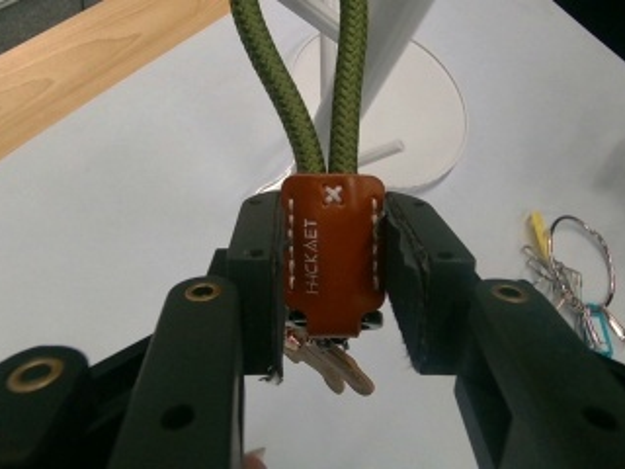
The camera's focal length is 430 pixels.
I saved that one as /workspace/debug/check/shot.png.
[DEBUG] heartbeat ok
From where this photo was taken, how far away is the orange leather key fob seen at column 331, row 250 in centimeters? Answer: 9.7 cm.
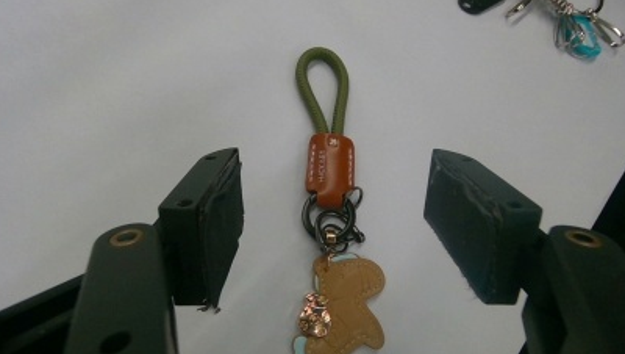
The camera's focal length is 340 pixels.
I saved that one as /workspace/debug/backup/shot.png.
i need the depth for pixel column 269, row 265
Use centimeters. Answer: 16.8 cm.
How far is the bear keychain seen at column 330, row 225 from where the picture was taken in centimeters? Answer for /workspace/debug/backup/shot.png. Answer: 17.5 cm.
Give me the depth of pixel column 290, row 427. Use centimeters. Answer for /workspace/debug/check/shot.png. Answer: 28.2 cm.
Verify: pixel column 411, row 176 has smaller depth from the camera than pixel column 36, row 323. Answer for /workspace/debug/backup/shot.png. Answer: No.
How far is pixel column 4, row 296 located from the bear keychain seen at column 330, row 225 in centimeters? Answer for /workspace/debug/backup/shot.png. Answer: 14.9 cm.
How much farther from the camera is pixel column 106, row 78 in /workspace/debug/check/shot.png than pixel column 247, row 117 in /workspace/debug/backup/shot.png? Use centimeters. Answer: 15.2 cm.
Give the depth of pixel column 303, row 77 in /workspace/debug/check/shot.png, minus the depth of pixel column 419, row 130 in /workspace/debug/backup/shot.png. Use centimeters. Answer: 15.2 cm.
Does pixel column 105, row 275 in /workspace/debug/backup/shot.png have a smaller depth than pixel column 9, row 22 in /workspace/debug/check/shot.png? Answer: Yes.
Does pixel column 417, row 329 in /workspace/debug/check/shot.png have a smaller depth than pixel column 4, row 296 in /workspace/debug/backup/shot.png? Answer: Yes.
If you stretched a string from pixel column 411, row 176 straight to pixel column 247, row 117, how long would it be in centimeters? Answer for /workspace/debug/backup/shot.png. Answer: 10.1 cm.
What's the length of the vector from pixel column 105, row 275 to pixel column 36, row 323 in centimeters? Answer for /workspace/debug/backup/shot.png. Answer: 1.7 cm.
